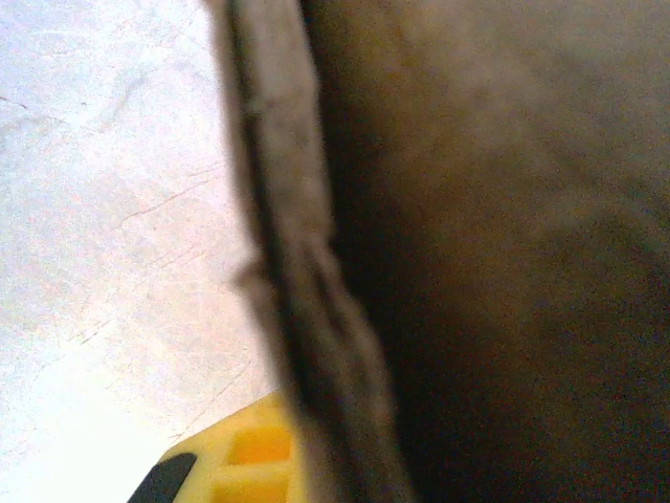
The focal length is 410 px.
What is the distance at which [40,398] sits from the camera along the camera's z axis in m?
0.186

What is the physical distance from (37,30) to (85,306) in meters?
0.128

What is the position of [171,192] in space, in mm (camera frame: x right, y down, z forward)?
(-89, -34, 232)

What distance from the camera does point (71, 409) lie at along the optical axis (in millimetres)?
196

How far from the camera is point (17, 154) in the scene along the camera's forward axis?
0.585 feet

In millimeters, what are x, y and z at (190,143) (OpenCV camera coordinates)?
(-81, -64, 239)

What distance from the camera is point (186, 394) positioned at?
9.47 inches

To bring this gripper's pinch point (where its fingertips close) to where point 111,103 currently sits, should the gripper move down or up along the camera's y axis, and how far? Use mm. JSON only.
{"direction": "up", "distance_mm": 111}

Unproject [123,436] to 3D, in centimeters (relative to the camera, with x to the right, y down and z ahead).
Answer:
(-10.8, 9.6, 21.4)

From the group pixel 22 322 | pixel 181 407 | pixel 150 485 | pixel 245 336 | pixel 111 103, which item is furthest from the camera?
pixel 245 336

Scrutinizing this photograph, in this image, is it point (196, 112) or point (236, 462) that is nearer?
point (236, 462)

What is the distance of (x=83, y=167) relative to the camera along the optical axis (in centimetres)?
19.8

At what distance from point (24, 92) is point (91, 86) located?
2.9 centimetres

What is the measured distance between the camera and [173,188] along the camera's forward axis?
23.2 centimetres

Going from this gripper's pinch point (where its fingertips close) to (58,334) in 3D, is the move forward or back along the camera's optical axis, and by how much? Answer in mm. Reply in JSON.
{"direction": "forward", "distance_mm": 98}

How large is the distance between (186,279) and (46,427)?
0.096 m

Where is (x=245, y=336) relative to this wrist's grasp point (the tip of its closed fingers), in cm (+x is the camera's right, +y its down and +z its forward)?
(-5.6, 2.0, 17.9)

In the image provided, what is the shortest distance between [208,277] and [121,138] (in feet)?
0.296

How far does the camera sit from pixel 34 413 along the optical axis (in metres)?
0.185

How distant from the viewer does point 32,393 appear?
0.604ft

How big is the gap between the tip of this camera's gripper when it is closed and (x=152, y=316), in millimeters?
164

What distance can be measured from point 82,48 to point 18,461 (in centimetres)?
19.3

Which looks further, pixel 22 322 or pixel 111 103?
pixel 111 103

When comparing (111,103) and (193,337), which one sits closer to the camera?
(111,103)

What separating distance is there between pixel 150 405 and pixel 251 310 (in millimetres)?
83

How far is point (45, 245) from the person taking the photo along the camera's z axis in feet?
0.613

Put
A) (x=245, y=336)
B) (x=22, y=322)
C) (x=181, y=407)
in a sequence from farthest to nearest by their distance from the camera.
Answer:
(x=245, y=336)
(x=181, y=407)
(x=22, y=322)
